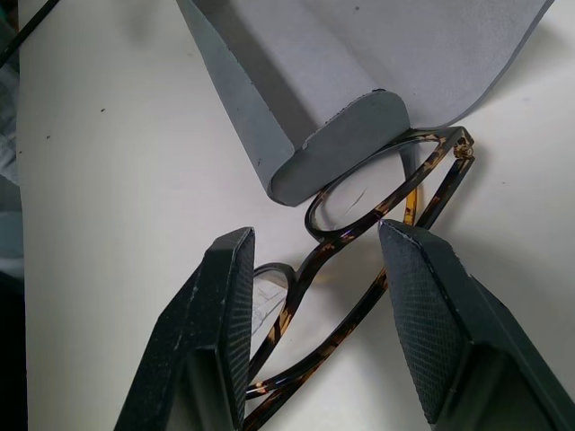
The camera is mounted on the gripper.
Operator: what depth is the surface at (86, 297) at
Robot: Around 160 mm
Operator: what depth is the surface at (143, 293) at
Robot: Around 153 mm
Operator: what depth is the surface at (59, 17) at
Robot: Around 287 mm
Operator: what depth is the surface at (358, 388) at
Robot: Around 112 mm
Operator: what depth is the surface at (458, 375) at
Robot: Around 62 mm
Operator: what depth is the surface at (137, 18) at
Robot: Around 252 mm
